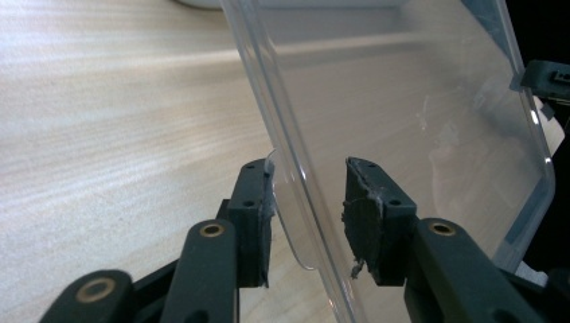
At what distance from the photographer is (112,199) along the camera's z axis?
0.353 feet

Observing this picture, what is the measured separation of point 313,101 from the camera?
6.97 inches

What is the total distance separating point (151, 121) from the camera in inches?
5.07

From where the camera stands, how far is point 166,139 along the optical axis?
0.129 meters

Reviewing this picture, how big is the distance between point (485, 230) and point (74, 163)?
25.9 centimetres

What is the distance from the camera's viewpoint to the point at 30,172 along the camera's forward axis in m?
0.099

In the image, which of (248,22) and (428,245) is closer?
(428,245)

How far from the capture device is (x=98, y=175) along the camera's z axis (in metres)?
0.109

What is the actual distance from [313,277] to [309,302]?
1.1 centimetres

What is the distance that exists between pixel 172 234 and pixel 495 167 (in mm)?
276

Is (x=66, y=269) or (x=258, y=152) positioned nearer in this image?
(x=66, y=269)

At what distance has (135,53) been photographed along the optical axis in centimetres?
14.0

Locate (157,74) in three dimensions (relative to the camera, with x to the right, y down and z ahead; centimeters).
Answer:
(-6.2, -4.2, 14.1)

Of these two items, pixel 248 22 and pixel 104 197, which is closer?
pixel 104 197

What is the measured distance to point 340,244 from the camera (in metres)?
0.124

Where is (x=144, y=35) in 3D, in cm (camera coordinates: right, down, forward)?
(-7.2, -6.4, 14.8)

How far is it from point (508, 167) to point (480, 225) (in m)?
0.095

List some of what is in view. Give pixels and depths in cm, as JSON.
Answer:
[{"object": "lid", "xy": [405, 101], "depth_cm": 23.1}]
